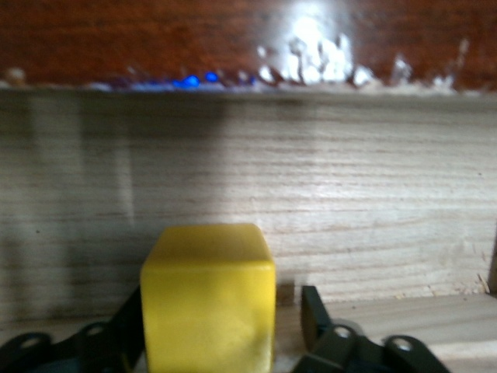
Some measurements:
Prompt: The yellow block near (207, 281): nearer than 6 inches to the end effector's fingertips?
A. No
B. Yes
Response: B. Yes

